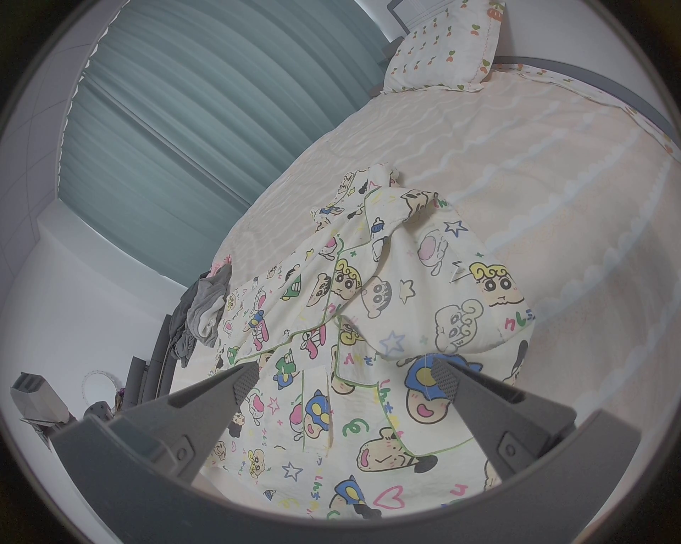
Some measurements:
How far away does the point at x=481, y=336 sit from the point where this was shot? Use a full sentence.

Looking through the camera, the point at x=481, y=336 is about 104 mm away.

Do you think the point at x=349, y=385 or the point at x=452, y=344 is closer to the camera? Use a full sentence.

Out of the point at x=349, y=385 and the point at x=452, y=344, closest to the camera is the point at x=452, y=344.

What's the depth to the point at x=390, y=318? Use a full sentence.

The image puts the point at x=390, y=318 at a depth of 173 mm.

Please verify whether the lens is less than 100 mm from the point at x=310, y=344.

no

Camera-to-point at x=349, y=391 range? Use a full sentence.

The point at x=349, y=391 is at a depth of 146 mm.

